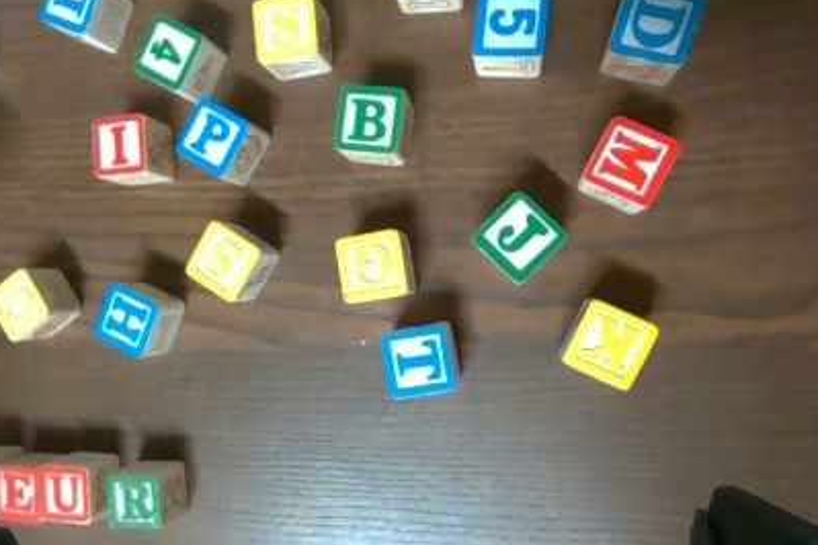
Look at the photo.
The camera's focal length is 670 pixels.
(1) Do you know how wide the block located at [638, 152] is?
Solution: About 1.2 inches, judging by the image.
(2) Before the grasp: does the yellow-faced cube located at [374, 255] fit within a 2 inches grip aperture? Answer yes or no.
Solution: Yes.
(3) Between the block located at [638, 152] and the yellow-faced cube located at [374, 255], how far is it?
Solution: About 4.7 inches, straight-line.
